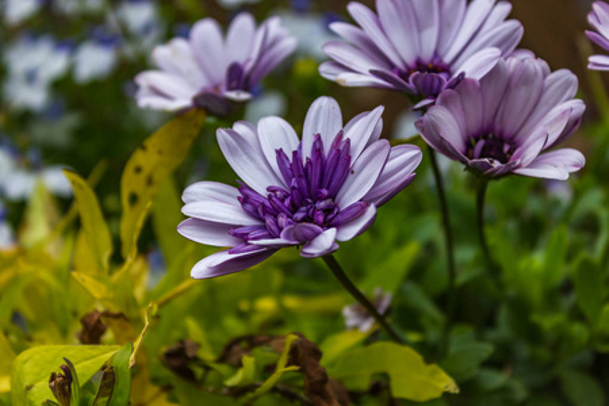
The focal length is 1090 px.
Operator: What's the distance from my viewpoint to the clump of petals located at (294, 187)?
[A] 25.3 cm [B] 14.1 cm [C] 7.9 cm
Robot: A
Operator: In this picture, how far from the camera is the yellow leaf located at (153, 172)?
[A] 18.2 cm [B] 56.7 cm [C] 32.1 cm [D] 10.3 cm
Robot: C
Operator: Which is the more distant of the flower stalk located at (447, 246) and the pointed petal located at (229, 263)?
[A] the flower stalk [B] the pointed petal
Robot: A
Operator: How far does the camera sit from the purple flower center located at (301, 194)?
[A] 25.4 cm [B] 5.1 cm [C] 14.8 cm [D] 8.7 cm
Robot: A
